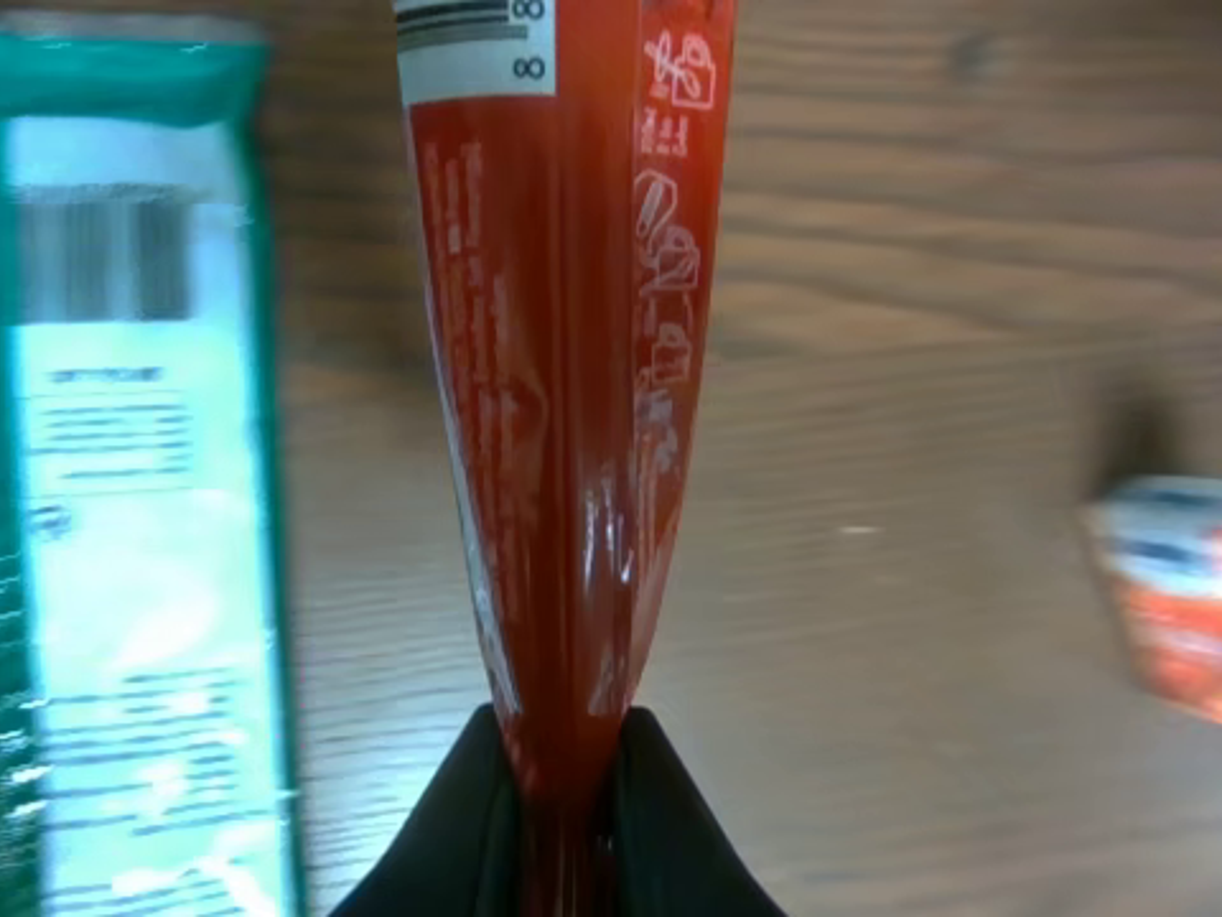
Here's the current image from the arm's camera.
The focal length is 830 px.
**What's farther from the viewpoint: the long red packet or the barcode @ [105, 233]?
A: the barcode
B: the long red packet**
A

**I need the width of the barcode @ [105, 233].
A: 61 mm
B: 34 mm**
B

